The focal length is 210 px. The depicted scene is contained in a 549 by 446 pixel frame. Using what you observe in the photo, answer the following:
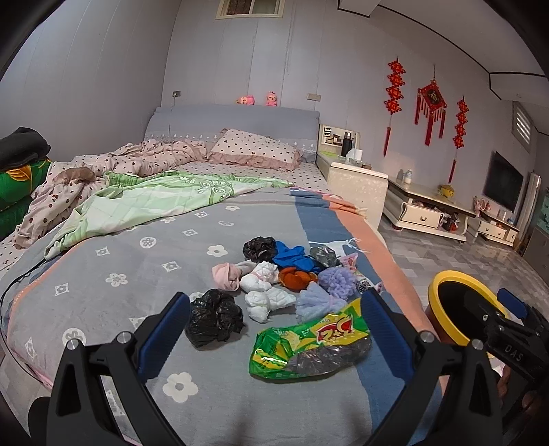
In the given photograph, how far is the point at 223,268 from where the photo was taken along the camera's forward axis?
1.165 feet

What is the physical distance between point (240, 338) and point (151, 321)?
21.0 centimetres

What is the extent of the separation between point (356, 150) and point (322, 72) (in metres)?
1.13

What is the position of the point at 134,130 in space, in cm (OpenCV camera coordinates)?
(-156.1, -115.7, 176.9)

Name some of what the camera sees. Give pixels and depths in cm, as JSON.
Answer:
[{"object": "green snack bag", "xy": [308, 344], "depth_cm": 19.4}, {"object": "gray flowered blanket", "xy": [113, 264], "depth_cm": 35.3}, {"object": "fluffy purple ball", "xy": [338, 281], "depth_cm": 34.3}, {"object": "blue cloth", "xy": [292, 257], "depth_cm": 41.3}, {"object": "crumpled black plastic bag", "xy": [214, 317], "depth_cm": 23.3}]

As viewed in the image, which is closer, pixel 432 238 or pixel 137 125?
pixel 137 125

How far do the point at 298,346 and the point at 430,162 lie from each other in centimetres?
310.7

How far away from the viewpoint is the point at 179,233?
52.1 cm

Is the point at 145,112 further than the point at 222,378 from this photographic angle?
Yes

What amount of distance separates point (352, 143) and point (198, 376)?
232.1cm

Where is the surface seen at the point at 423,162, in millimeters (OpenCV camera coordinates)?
(2026, -974, 2210)

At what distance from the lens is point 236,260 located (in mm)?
449

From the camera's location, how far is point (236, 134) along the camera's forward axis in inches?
70.59

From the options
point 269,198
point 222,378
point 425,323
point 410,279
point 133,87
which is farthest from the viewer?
point 133,87

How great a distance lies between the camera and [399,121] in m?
2.02

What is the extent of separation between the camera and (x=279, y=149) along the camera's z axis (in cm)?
171.1

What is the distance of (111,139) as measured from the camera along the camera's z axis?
1.44 meters

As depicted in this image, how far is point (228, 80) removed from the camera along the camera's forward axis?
198.7cm
